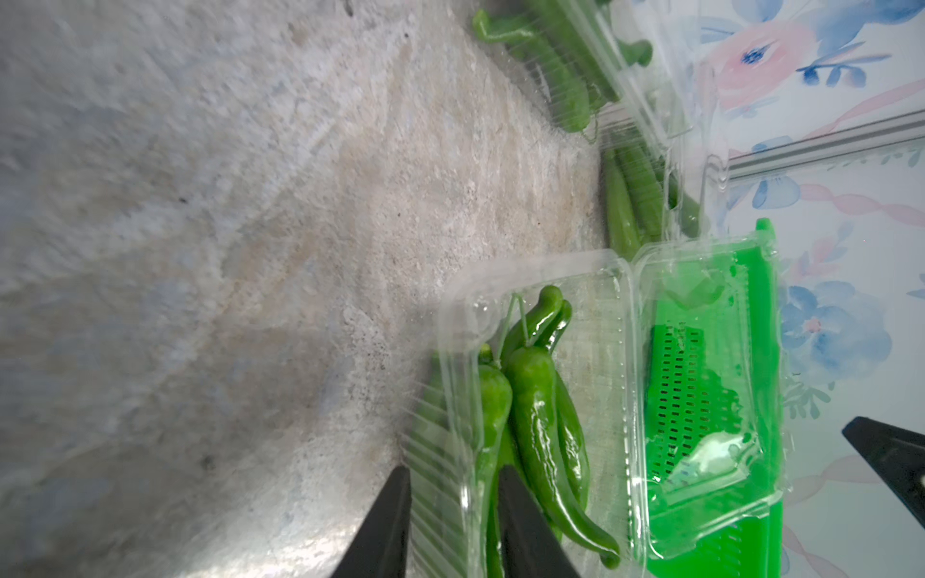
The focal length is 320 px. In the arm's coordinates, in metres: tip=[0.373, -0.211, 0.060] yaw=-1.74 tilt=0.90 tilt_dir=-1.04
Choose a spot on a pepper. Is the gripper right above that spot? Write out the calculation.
Pepper: pixel (531, 368)
Spot straight below the gripper: (377, 436)
Error right in the image ≈ 0.049 m
Error up in the image ≈ 0.024 m
Image right, in the arm's axes = (cos(yaw), sin(yaw)) = (cos(-1.74), sin(-1.74)) = (-0.168, -0.986)
Image up, in the arm's axes = (-sin(yaw), cos(yaw)) = (0.986, -0.168)
Move = error right * image right + error up * image up = 0.049 * (-0.168, -0.986) + 0.024 * (0.986, -0.168) = (0.015, -0.052) m
Goal = tip + move = (0.373, -0.211) + (0.015, -0.052) = (0.388, -0.263) m
Distance to move = sqrt(0.015^2 + (-0.052)^2) = 0.054 m
Lined up (within 0.02 m)? 0.054 >= 0.02, so no
